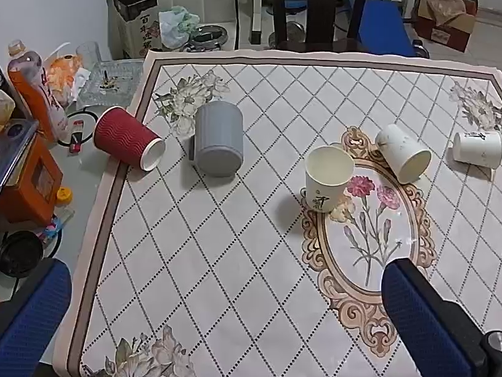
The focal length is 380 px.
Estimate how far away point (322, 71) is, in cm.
79.4
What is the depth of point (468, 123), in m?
0.673
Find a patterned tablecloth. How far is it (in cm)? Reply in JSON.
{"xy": [222, 287], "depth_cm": 50.4}
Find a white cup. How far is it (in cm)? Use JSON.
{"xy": [403, 152], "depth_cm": 55.9}
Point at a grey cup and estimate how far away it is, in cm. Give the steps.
Location: (218, 139)
Edges: (216, 100), (216, 178)
Span in pixels = 178 - 100 = 78 px
Physical span ≈ 12.8 cm
Depth = focal length * physical span / span in pixels = 380 * 12.8 / 78 = 62.4 cm
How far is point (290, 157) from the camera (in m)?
0.649
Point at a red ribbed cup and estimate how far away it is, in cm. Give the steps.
Location: (127, 139)
Edges: (98, 120), (159, 160)
Span in pixels = sqrt((159 - 98)^2 + (160 - 120)^2) = 73 px
Physical span ≈ 12.7 cm
Depth = focal length * physical span / span in pixels = 380 * 12.7 / 73 = 66.1 cm
